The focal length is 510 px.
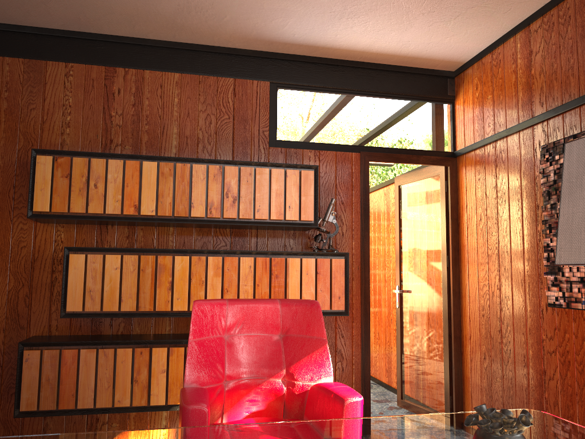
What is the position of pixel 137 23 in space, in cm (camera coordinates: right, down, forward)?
(-94, -120, 310)

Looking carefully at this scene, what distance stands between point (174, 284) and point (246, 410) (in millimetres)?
954

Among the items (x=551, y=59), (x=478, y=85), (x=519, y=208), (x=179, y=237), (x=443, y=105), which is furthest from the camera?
(x=443, y=105)

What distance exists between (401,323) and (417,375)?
435 millimetres

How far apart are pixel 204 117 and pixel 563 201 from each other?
8.51 feet

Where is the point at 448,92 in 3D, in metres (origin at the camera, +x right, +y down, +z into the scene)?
(1.16, -0.94, 3.76)

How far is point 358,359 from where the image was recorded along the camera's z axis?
3.41 m

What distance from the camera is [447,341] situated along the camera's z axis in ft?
12.0

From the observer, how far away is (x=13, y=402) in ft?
9.62

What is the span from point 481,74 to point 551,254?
1.43m

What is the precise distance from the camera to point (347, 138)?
358 cm

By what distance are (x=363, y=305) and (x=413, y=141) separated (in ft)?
4.08

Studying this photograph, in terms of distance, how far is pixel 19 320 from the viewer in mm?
2982

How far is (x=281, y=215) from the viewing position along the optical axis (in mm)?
3065

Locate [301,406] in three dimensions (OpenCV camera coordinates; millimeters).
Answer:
(37, 784, 2124)

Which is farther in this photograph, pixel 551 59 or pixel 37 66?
pixel 37 66

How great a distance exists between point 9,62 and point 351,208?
7.74 feet

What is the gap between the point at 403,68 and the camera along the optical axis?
3.68 metres

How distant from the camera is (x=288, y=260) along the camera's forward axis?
3.04 metres

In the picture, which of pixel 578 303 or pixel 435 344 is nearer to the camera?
pixel 578 303

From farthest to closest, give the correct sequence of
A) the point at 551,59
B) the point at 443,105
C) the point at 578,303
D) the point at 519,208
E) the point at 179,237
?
1. the point at 443,105
2. the point at 179,237
3. the point at 519,208
4. the point at 551,59
5. the point at 578,303

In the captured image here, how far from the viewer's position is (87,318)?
3063 millimetres

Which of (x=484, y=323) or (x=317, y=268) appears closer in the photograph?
(x=317, y=268)
